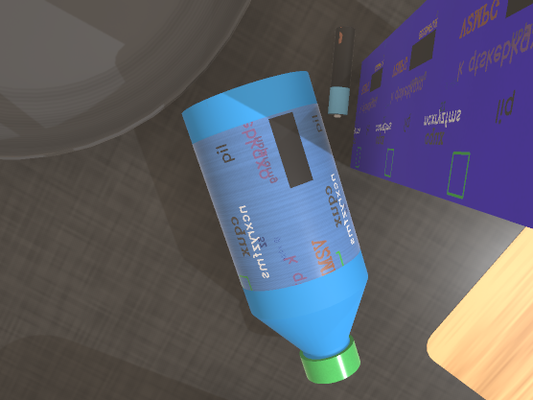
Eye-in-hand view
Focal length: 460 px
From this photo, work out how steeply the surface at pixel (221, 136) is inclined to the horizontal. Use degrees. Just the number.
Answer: 27
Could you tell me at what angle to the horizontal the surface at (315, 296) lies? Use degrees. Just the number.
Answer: 7
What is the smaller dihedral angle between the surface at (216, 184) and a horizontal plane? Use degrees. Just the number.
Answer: 52
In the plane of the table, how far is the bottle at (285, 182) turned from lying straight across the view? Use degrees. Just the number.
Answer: 72
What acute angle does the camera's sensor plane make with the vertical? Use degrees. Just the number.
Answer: 83
